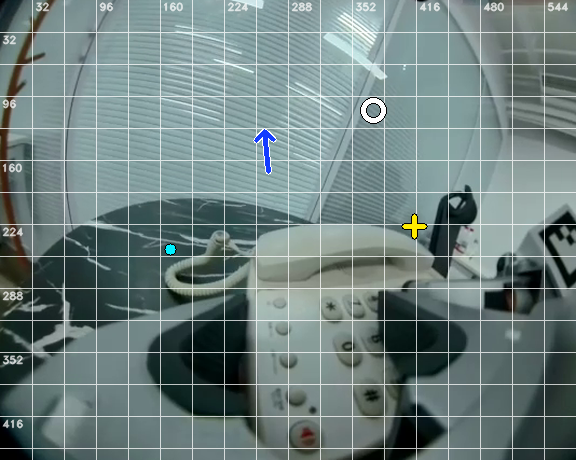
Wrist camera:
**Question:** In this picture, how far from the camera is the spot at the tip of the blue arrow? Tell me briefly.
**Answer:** I'd say 50.5 centimeters.

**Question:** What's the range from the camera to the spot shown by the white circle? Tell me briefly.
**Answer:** The camera is 52.7 centimeters from the spot shown by the white circle.

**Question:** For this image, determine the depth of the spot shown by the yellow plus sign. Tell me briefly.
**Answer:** The spot shown by the yellow plus sign sits about 95.5 centimeters away.

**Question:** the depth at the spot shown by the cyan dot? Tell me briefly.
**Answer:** About 25.2 centimeters from the camera.

